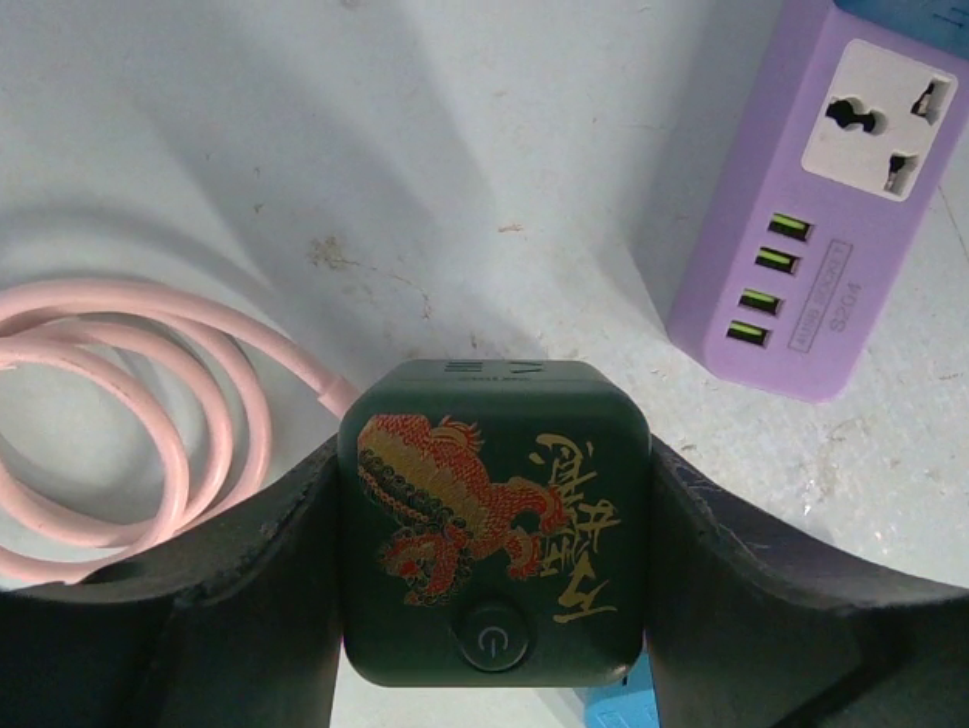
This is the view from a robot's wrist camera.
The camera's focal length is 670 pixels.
The way the small round button must go, vertically in the frame, to land at the purple power strip is up.
For the purple power strip to get to the small round button, it must be dragged across the image to the left.
the depth move for the small round button to reach the purple power strip, relative to the camera, is farther
